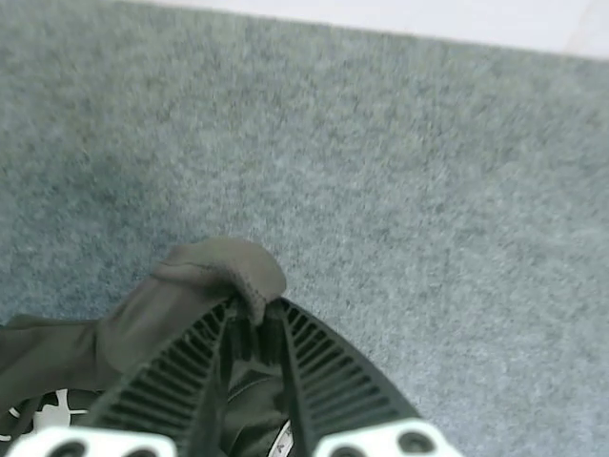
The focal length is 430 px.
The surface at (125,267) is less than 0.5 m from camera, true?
Yes.
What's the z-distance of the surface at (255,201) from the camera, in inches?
11.9
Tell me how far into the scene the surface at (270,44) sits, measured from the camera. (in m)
0.335
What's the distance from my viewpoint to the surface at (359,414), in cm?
8.4
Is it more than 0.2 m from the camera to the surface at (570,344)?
Yes.
